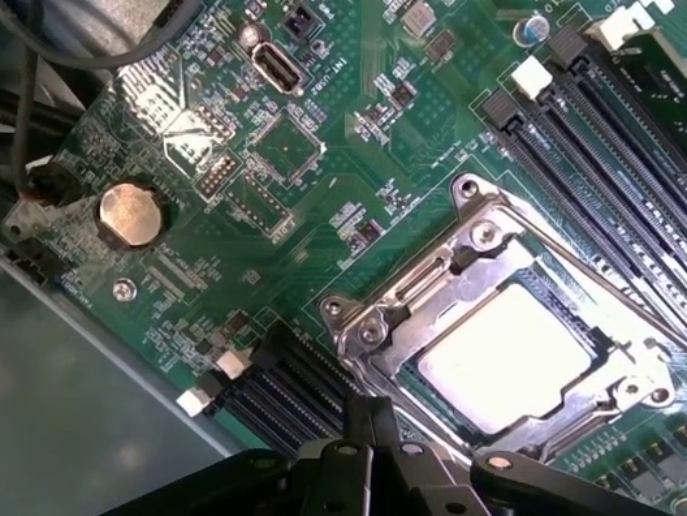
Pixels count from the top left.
The surface at (x=498, y=20) — depth? Answer: 5.4 in
For the log: distance between the surface at (x=517, y=209) and the surface at (x=358, y=228)? Answer: 1.9 in
From this vantage point, how far off is the surface at (x=173, y=490)? Answer: 3.5 in
how far away is the surface at (x=517, y=209) from the camera in this shot Answer: 5.9 in
Which is more close to camera, the surface at (x=393, y=447) or the surface at (x=435, y=327)? Answer: the surface at (x=393, y=447)
